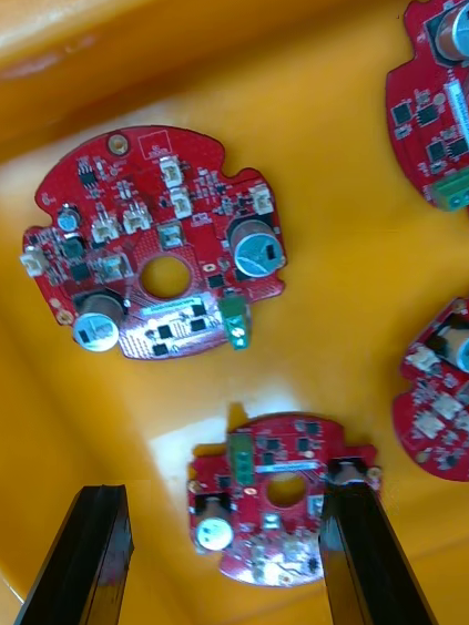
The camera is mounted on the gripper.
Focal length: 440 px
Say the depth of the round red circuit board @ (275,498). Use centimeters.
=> I'd estimate 21.3 centimeters.
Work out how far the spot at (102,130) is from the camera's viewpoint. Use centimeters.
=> I'd say 14.5 centimeters.
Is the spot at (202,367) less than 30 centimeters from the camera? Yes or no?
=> yes
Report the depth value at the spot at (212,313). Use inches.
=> Depth: 6.8 inches.
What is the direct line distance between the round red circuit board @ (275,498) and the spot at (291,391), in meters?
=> Just about 0.057 meters.
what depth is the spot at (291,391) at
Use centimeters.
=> Around 19.5 centimeters.
